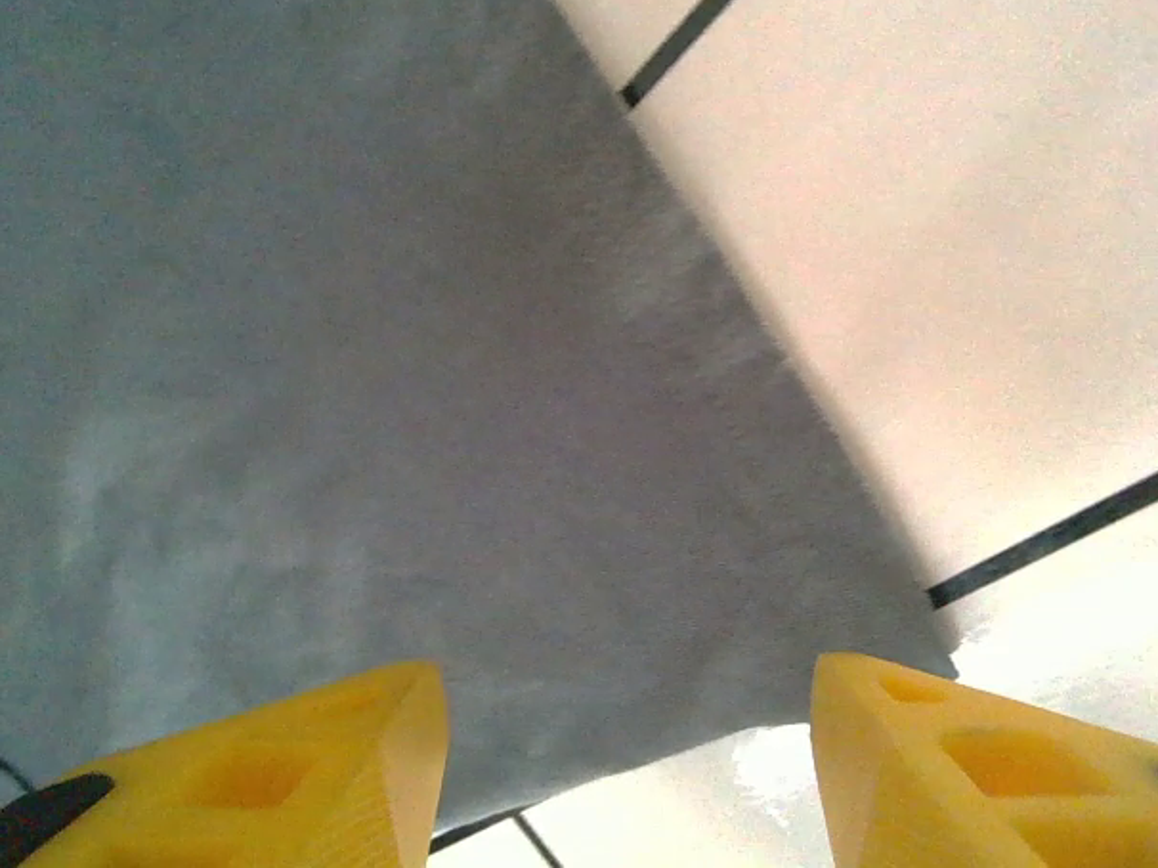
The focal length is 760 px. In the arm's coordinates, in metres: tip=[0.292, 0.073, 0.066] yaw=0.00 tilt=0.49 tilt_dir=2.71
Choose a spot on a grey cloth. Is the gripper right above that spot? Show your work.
Grey cloth: at (385, 369)
Spot straight below the gripper: (753, 529)
Offset right in the image ≈ -0.083 m
Offset up in the image ≈ 0.025 m
Image right, in the arm's axes = (cos(yaw), sin(yaw)) = (cos(0.00), sin(0.00)) = (1.000, 0.000)
Image up, in the arm's axes = (-sin(yaw), cos(yaw)) = (0.000, 1.000)
Move = offset right · image right + offset up · image up = -0.083 · (1.000, 0.000) + 0.025 · (0.000, 1.000) = (-0.083, 0.025) m
Target = tip + move = (0.292, 0.073) + (-0.083, 0.025) = (0.209, 0.098) m
Distance to move = √((-0.083)² + 0.025²) = 0.087 m
Lined up (within 0.02 m)? 0.087 ≥ 0.02, so no
